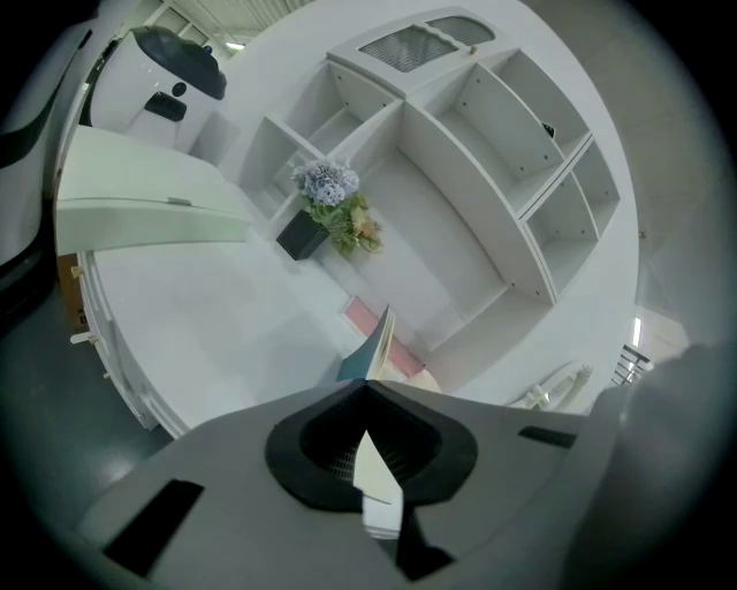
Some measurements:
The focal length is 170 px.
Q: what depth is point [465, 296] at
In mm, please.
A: ~633 mm
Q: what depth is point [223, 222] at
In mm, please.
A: ~245 mm
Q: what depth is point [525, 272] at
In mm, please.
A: ~424 mm
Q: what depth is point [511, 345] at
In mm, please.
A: ~417 mm
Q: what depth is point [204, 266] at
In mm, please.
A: ~208 mm
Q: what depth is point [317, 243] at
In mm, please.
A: ~507 mm
